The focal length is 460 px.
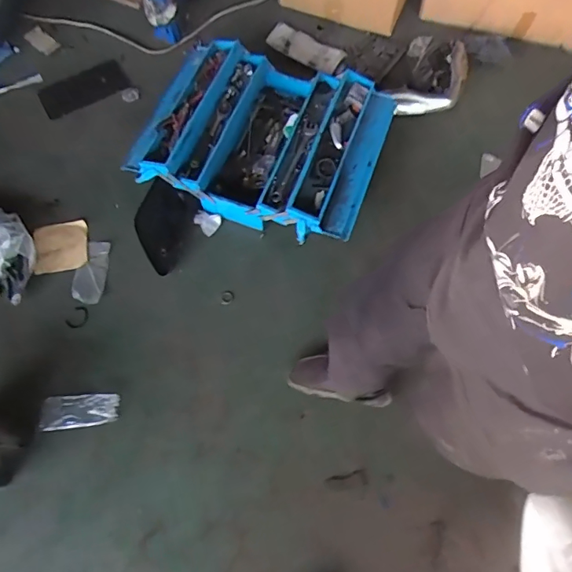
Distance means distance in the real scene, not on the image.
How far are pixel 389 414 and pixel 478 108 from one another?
0.989 metres

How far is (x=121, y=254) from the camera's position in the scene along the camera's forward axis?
50.82 inches

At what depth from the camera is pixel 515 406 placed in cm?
41.6

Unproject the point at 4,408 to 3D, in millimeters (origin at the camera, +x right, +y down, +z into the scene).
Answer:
(-671, 291, 1097)

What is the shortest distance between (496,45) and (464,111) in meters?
0.264

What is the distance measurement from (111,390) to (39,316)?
277mm

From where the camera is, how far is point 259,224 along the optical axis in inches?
51.03

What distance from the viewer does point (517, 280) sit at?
338mm

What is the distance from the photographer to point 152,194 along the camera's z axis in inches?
51.45

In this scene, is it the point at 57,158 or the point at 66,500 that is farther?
the point at 57,158

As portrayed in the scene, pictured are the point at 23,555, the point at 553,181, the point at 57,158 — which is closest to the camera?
the point at 553,181

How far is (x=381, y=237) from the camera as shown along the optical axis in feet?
4.253

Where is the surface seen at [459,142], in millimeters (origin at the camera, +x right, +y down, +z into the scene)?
(532, -440, 1414)

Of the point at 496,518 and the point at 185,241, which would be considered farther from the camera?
the point at 185,241

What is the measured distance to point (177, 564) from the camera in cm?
104.0

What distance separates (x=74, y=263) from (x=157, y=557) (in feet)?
2.523

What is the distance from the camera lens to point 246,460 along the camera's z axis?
1111 millimetres

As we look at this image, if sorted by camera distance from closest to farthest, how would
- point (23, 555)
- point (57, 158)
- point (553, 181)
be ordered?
point (553, 181), point (23, 555), point (57, 158)

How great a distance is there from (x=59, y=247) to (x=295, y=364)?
0.722 metres

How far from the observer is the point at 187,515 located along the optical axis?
1.061 meters

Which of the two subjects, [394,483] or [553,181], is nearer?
[553,181]

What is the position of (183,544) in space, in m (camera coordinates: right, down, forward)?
(-0.233, 0.588, 1.046)

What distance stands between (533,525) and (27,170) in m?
1.470
